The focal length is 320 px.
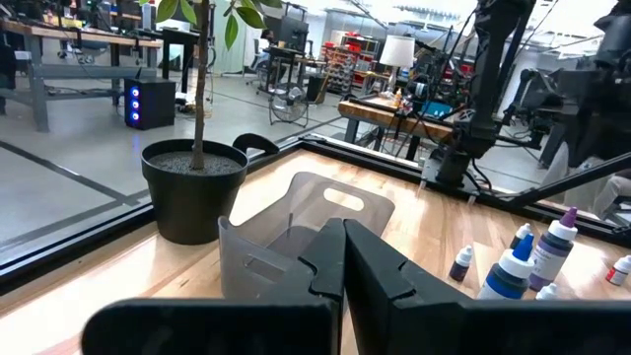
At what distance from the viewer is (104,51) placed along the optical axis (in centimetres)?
309.6

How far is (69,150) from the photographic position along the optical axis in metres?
2.327

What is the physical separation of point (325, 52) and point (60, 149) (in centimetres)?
337.1

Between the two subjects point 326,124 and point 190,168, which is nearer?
point 190,168

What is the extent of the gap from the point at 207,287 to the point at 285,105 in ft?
12.647

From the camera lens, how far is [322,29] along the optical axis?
15.165ft

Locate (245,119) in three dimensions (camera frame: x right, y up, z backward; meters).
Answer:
(-0.793, 0.674, -3.504)

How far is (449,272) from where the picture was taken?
43.2 centimetres

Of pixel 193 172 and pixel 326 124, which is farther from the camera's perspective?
pixel 326 124

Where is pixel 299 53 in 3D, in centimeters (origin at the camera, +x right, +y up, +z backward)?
(-25.1, 168.1, -420.1)

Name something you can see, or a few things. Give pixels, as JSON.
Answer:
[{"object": "clear bin", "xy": [296, 222]}]

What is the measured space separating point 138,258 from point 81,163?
2.340m

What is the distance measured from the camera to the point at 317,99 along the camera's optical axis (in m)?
4.386

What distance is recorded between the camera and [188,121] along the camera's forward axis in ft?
11.222

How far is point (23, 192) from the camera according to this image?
1.740 metres

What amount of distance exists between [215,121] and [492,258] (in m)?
3.104

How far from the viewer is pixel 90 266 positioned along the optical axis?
1.036ft

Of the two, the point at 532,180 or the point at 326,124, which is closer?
the point at 532,180
